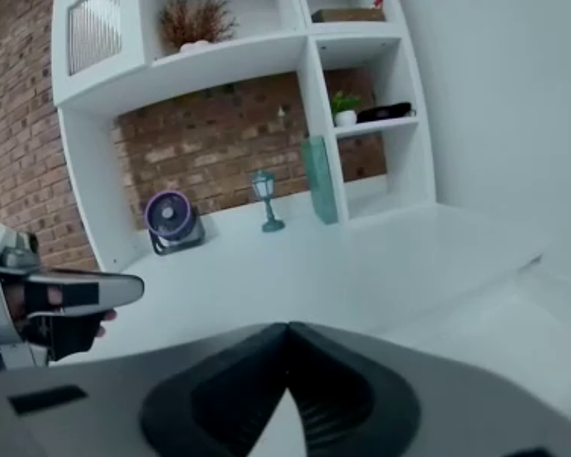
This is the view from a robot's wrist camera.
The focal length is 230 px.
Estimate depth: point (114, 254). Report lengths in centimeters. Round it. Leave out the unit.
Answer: 62
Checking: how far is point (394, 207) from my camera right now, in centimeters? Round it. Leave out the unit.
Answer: 64
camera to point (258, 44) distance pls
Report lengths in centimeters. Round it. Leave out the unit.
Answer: 47
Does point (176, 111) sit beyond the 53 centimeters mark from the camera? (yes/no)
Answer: yes
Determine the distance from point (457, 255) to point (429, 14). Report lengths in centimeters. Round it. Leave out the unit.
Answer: 62
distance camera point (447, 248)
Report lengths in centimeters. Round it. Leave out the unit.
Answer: 37
